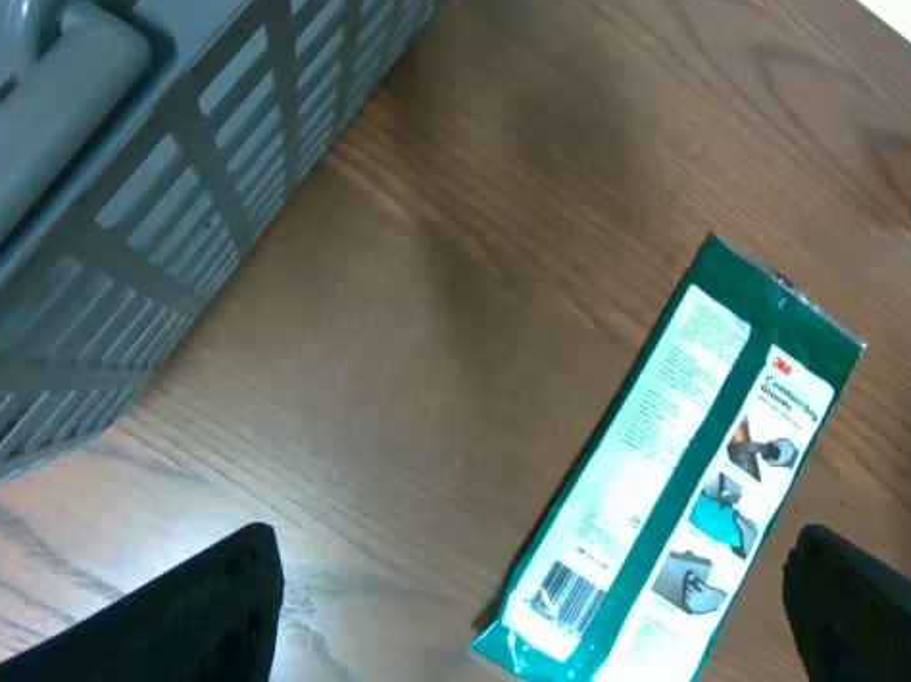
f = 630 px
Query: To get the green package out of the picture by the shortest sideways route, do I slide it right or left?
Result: right
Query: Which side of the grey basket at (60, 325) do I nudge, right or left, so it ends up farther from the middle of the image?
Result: right
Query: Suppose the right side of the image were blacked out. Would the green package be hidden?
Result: yes
